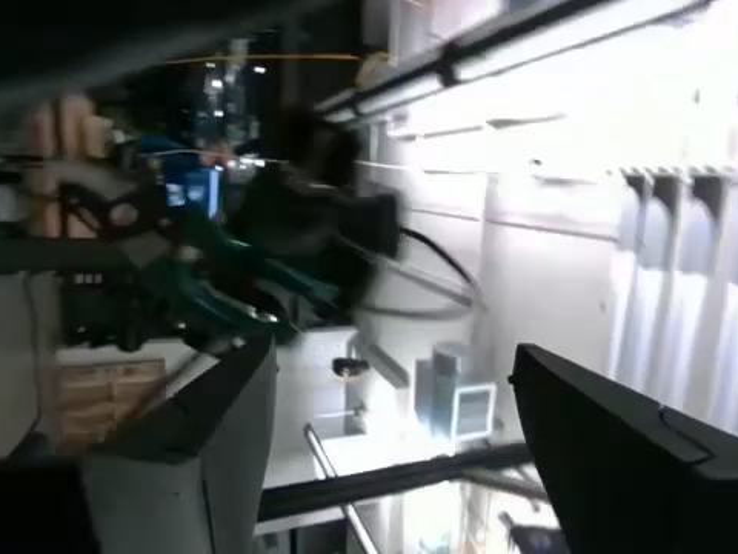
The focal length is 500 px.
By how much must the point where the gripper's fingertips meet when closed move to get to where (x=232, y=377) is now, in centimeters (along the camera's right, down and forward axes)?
(-3.2, -0.4, -2.7)

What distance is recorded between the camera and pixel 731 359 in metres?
1.385

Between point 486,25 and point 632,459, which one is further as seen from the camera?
point 486,25

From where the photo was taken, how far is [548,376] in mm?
92

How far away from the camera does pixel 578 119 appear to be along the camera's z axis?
98.02 inches

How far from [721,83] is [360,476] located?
1.614 m

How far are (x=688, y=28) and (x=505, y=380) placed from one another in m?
2.028

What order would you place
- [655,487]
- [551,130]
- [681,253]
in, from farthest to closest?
1. [551,130]
2. [681,253]
3. [655,487]

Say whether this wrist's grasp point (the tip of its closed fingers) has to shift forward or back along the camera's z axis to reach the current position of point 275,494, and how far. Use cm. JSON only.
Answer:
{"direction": "forward", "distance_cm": 60.1}

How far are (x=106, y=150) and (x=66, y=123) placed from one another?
0.963 feet

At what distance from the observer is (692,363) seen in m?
1.530

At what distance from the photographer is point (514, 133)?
2.968 m

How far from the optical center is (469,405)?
2.914 meters

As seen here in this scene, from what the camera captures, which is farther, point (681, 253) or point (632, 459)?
point (681, 253)

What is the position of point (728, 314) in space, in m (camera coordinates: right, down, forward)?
(1.006, 0.106, 1.387)

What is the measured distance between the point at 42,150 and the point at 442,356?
2242 mm

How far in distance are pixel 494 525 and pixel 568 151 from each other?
2124 mm

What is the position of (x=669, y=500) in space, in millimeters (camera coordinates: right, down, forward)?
(39, 29, 64)

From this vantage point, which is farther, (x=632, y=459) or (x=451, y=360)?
(x=451, y=360)

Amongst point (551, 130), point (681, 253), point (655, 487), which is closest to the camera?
point (655, 487)

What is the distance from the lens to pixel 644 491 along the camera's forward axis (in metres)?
0.068

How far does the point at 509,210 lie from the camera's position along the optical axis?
9.966 ft

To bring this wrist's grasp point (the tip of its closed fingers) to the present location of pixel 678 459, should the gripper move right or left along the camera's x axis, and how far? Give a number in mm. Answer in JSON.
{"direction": "right", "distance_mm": 31}

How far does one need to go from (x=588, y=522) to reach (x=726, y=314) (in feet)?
5.363

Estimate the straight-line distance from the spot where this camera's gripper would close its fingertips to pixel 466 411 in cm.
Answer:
296.1

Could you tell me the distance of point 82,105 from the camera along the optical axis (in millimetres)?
2072

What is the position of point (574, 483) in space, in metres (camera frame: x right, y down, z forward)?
(0.035, 0.035, 0.084)
